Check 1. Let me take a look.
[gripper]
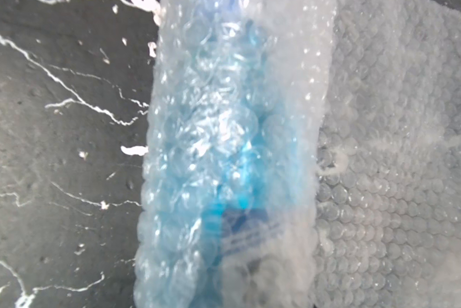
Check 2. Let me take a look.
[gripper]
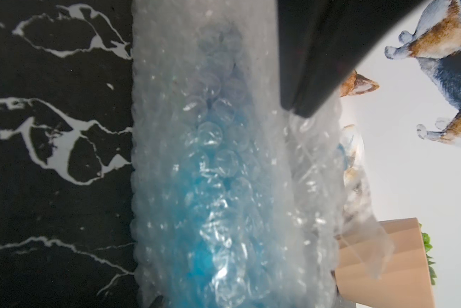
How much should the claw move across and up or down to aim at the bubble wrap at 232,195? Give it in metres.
0.000 meters to the left, then 0.042 meters up

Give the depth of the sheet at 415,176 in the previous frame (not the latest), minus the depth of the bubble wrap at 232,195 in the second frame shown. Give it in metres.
0.073 meters

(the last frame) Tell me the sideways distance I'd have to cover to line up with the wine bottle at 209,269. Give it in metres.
0.007 meters to the left

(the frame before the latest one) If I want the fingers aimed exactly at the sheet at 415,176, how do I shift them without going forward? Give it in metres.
0.123 meters to the right, then 0.014 meters up

